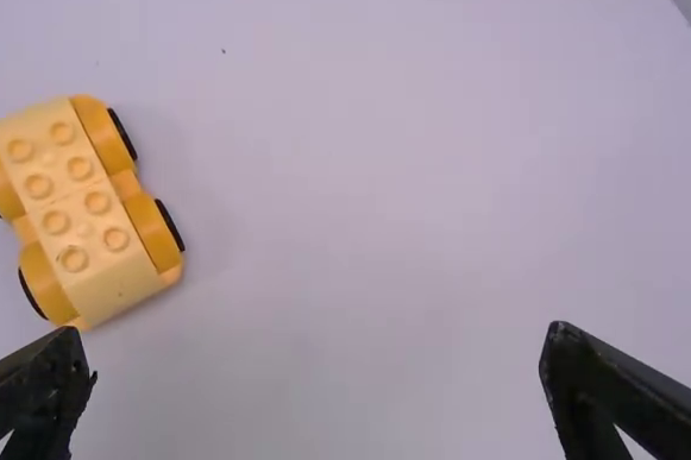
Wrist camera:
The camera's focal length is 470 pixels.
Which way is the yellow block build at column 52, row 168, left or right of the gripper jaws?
left
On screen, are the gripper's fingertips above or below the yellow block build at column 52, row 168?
below
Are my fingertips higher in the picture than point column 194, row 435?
yes
